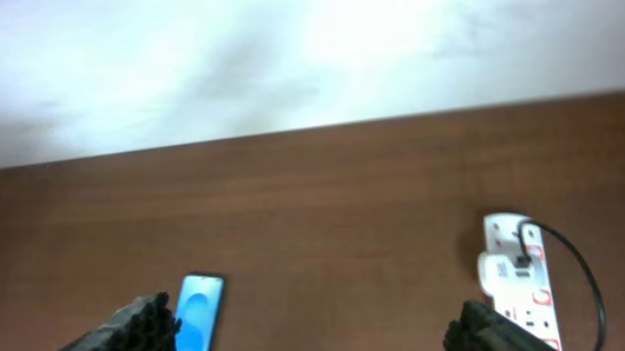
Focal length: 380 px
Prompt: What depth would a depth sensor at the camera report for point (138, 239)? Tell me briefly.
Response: Somewhere near 690 millimetres.

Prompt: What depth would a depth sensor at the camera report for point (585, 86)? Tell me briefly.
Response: Somewhere near 550 millimetres.

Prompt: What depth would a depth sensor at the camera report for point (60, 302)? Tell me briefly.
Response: Somewhere near 680 millimetres.

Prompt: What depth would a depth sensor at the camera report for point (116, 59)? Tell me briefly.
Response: Somewhere near 551 millimetres.

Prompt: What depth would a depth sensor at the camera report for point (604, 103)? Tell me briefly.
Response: Somewhere near 550 millimetres.

